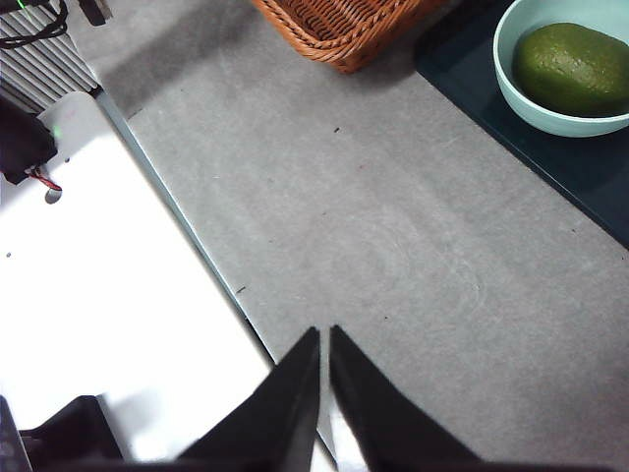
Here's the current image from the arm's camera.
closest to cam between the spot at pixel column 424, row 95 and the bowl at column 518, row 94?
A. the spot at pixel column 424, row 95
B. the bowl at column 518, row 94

B

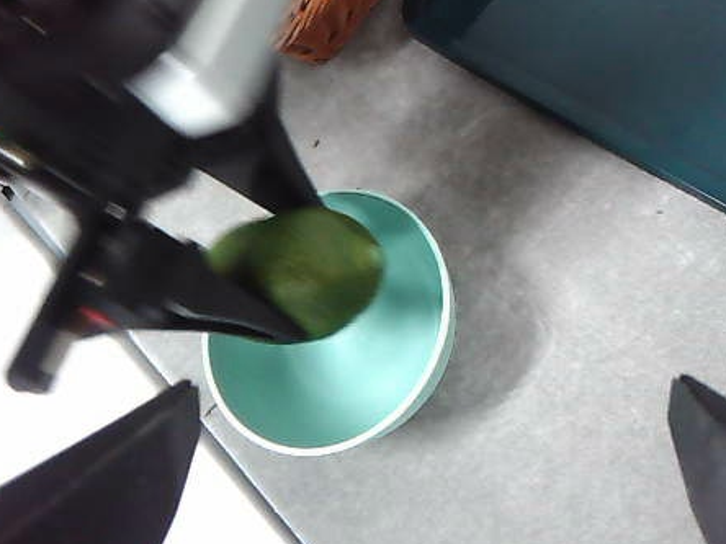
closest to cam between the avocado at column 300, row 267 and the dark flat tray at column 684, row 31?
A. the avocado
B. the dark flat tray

A

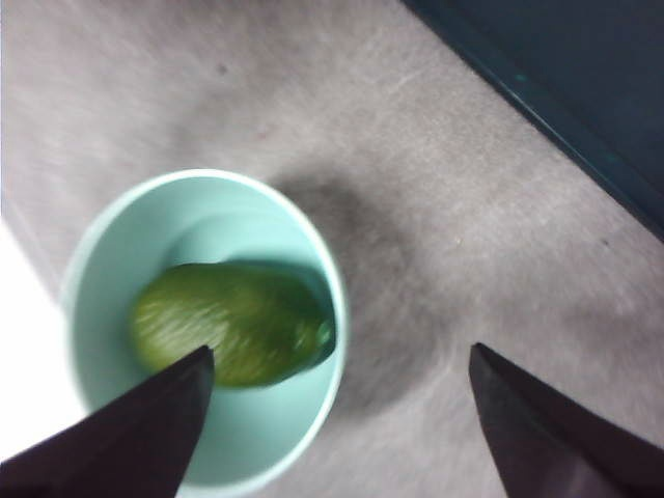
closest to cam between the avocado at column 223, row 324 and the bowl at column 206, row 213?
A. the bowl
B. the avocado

B

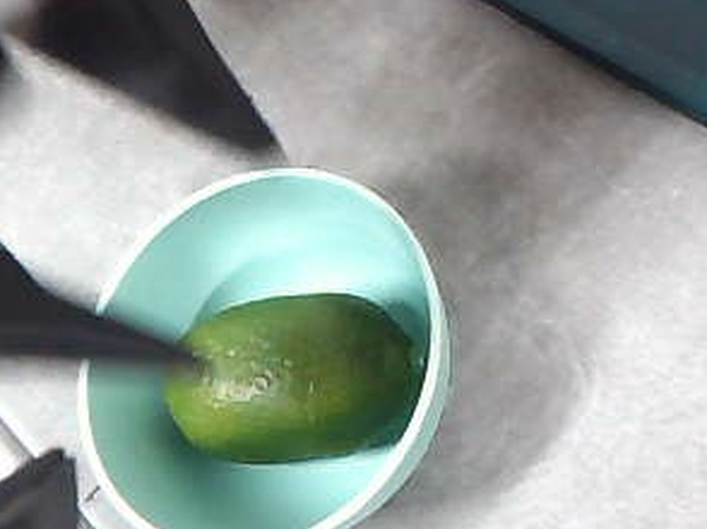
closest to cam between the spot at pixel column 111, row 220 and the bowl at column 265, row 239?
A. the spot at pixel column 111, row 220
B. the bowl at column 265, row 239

B

